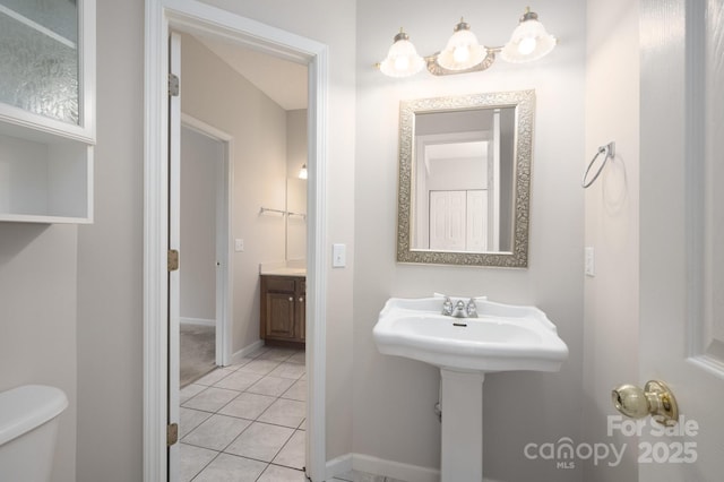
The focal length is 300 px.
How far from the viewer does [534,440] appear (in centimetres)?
144

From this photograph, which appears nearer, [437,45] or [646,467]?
[646,467]

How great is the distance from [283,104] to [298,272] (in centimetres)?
203

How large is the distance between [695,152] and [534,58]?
117 cm

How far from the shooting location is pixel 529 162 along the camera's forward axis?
1440mm

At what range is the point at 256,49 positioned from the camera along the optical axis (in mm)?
1448

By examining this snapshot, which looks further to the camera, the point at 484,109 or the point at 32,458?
the point at 484,109

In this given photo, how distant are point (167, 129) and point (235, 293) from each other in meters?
1.99

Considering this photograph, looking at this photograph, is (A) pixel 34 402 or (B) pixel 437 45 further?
(B) pixel 437 45

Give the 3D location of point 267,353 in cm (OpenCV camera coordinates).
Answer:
(-102, 121, 325)

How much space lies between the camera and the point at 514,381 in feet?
4.80

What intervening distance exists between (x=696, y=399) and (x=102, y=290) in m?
1.59

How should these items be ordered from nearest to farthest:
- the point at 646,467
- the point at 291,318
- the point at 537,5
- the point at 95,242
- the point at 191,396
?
the point at 646,467
the point at 95,242
the point at 537,5
the point at 191,396
the point at 291,318

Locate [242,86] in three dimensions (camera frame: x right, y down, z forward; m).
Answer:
(-1.20, -1.55, 3.02)

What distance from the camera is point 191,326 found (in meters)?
4.03

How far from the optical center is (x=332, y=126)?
1569 millimetres

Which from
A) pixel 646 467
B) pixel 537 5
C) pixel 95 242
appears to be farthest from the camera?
pixel 537 5

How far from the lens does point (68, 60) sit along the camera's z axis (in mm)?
924

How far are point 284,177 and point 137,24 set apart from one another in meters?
2.66

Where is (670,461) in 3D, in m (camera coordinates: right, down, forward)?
(0.47, 0.33, 0.46)

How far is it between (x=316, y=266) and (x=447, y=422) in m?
0.90

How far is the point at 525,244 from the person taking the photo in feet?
4.74

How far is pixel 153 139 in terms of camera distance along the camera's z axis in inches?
47.1
